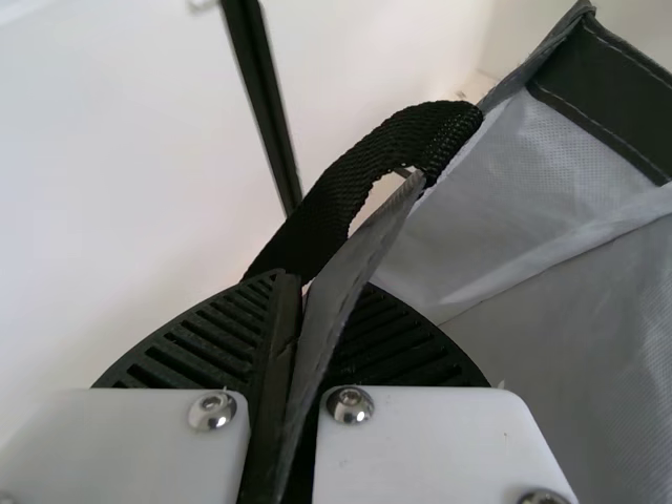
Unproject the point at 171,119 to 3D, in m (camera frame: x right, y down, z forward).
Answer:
(-0.159, -0.122, 0.395)

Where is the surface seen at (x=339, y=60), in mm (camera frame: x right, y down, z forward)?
(4, -233, 514)

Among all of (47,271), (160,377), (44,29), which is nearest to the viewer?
(160,377)

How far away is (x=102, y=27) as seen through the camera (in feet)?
1.02

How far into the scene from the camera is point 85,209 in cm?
38.2

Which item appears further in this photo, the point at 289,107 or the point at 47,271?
the point at 289,107

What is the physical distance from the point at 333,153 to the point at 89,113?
1.153 feet

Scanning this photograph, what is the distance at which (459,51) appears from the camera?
0.72 meters

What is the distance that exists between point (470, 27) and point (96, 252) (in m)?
0.68

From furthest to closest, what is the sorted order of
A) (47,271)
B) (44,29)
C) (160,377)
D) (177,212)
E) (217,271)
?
1. (217,271)
2. (177,212)
3. (47,271)
4. (44,29)
5. (160,377)

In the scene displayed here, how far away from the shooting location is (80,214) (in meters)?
0.38

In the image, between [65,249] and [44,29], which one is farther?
[65,249]

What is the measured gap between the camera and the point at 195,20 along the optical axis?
14.06 inches

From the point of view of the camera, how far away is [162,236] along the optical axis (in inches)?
18.46

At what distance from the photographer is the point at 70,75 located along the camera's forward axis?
12.27 inches

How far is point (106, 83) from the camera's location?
33.3 centimetres

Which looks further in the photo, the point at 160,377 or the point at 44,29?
the point at 44,29

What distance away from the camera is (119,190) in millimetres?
397

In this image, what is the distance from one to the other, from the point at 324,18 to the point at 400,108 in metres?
0.27

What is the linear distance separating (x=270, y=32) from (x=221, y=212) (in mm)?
218

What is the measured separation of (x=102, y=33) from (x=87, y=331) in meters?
0.32

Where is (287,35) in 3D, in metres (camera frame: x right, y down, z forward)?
(-0.052, -0.224, 0.434)

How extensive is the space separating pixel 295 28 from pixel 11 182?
0.999 ft
